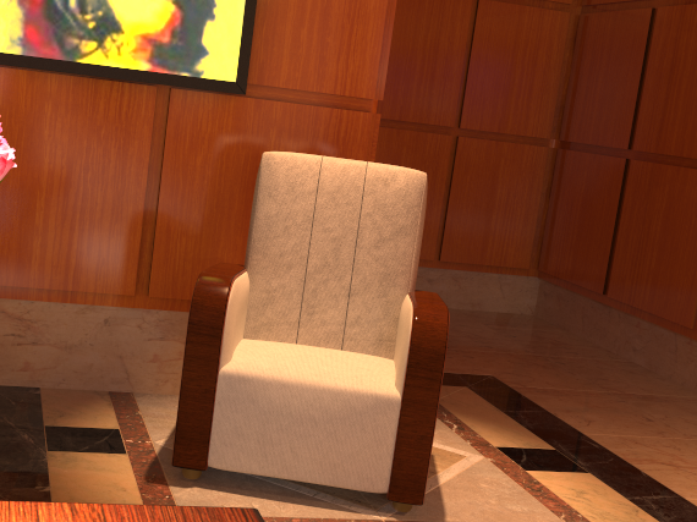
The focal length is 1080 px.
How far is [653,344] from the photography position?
5691 millimetres

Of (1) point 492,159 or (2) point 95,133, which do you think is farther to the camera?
(1) point 492,159

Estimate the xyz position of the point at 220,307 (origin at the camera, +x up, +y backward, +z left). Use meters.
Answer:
(-0.13, -3.07, 0.36)

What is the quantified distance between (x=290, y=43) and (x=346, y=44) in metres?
0.21

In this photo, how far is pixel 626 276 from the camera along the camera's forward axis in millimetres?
5879

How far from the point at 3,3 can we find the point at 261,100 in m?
0.95

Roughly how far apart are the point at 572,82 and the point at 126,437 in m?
4.09

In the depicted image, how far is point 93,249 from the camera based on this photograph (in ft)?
12.4

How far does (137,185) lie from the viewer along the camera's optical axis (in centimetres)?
379

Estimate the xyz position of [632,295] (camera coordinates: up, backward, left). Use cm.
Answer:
(-18, -581, -148)

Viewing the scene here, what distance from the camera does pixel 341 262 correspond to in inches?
136

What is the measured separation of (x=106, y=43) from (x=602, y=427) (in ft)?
8.01

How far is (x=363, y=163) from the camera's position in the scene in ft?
11.5

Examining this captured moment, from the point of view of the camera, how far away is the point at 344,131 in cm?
398

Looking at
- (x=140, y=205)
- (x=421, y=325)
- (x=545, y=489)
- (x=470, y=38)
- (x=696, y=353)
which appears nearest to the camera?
(x=421, y=325)

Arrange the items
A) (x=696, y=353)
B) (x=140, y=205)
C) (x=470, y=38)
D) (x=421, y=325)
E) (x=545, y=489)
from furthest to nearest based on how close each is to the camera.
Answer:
(x=470, y=38), (x=696, y=353), (x=140, y=205), (x=545, y=489), (x=421, y=325)

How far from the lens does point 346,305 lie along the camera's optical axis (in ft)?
11.3

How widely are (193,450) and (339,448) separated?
421mm

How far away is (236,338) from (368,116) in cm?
112

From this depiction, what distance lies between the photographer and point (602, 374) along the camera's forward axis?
542cm

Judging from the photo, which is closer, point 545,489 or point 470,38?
point 545,489

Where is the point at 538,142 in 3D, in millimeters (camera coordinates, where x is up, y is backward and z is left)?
(718, -6674, -1143)

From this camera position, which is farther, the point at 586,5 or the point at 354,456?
the point at 586,5
